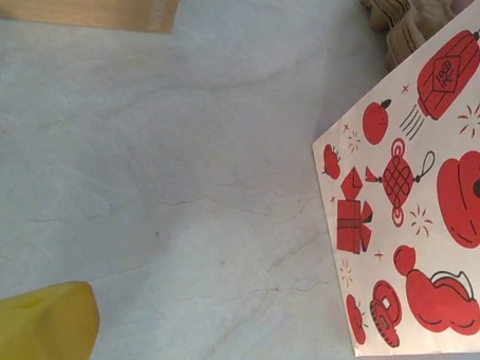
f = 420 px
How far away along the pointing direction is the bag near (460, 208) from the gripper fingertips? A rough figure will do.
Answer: Approx. 14 cm.
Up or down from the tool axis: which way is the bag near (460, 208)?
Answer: You'd move down.
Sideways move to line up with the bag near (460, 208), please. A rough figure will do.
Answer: About 11 cm right, I think.
